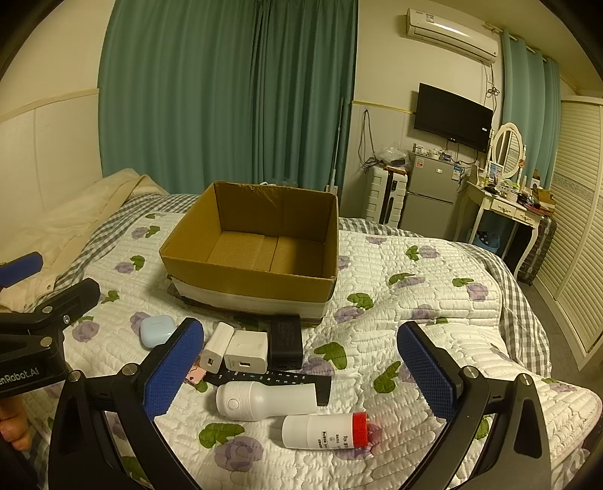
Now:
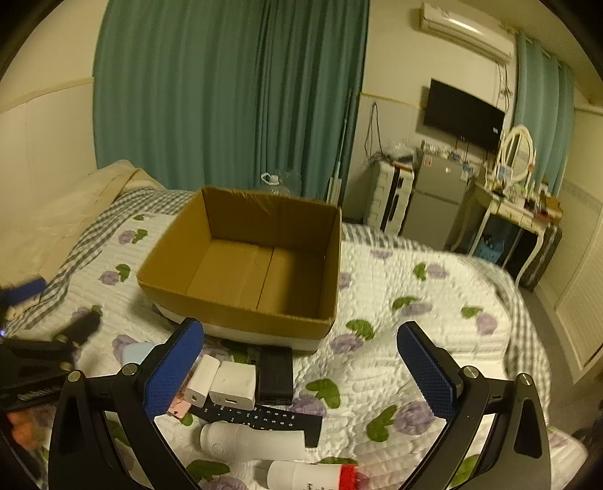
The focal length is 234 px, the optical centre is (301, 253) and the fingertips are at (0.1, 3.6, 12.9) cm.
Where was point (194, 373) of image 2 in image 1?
[210, 338]
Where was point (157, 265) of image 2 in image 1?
[177, 245]
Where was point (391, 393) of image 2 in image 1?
[393, 353]
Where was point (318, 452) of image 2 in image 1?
[329, 410]
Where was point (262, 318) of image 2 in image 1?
[274, 280]
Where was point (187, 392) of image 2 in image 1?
[203, 354]
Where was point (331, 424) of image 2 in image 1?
[339, 385]
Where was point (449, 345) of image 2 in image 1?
[444, 309]
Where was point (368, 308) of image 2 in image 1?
[367, 284]
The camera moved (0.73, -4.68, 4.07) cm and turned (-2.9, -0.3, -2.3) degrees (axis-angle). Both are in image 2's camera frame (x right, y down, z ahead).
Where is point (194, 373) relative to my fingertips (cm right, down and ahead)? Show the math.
Same point in image 1: (210, 338)
Lens distortion: too large to triangulate
Depth by eye ≈ 20.5 cm
Right of the camera ≈ -11.3 cm
Down from the camera ≈ 12.7 cm
From the fingertips = (right, down, depth) − fingertips = (-11.3, 12.7, 20.5) − (0.1, 3.6, 12.9) = (-11.4, 9.1, 7.6) cm
Would the fingertips close on that exact spot? no
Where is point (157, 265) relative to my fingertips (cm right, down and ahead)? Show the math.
Same point in image 1: (177, 245)
Lens distortion: too large to triangulate
Depth by eye ≈ 24.4 cm
Right of the camera ≈ -17.4 cm
Down from the camera ≈ 1.5 cm
From the fingertips = (right, down, depth) − fingertips = (-17.4, 1.5, 24.4) − (0.1, 3.6, 12.9) = (-17.5, -2.1, 11.5) cm
Would the fingertips close on that exact spot? no
